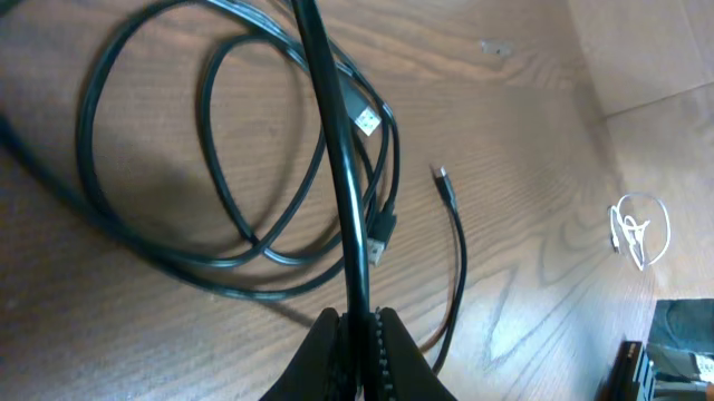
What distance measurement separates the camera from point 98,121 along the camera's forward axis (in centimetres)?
13.3

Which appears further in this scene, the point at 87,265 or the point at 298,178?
the point at 298,178

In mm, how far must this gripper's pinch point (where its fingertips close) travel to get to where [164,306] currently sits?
82

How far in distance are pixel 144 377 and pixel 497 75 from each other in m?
0.42

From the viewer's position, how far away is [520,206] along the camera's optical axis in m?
0.37

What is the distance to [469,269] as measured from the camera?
0.28 metres

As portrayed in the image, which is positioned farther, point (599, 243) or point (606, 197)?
point (606, 197)

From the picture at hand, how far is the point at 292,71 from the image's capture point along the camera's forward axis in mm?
203

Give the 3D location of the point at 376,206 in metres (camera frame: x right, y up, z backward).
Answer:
(0.010, -0.003, -0.220)

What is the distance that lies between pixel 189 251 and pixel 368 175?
0.11 metres

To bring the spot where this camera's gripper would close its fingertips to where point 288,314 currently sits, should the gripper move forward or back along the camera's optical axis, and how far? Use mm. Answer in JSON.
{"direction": "forward", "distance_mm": 73}

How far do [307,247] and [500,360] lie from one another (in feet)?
0.65

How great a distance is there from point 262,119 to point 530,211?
12.40 inches

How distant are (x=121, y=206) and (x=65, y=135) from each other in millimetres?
30

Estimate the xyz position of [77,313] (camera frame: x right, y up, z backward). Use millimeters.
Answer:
(-92, -37, -117)

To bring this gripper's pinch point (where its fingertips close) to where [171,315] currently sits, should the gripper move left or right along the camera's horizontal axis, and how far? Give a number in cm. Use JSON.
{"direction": "left", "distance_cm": 7.0}

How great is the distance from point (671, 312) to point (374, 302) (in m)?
2.09

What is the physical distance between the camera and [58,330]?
113 mm

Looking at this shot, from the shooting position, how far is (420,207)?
255mm

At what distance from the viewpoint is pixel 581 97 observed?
669 millimetres

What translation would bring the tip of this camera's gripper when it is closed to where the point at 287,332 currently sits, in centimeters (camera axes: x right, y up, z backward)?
(-3.2, -2.7, -7.0)

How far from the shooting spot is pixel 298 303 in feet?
0.57

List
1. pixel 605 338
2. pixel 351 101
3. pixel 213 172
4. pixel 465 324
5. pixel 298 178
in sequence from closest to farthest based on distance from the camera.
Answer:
pixel 213 172, pixel 298 178, pixel 351 101, pixel 465 324, pixel 605 338

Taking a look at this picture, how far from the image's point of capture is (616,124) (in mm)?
769

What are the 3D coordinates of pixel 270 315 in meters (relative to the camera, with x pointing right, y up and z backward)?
(-0.040, -0.051, -0.162)

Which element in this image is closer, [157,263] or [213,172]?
[157,263]

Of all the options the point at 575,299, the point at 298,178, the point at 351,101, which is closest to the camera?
the point at 298,178
